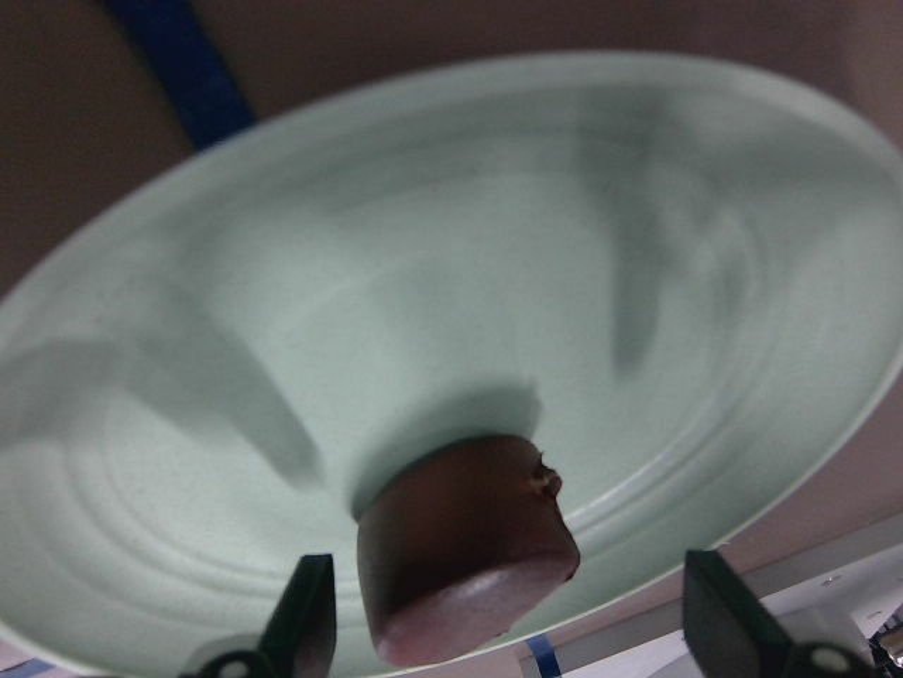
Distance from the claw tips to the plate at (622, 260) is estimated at 8 centimetres.
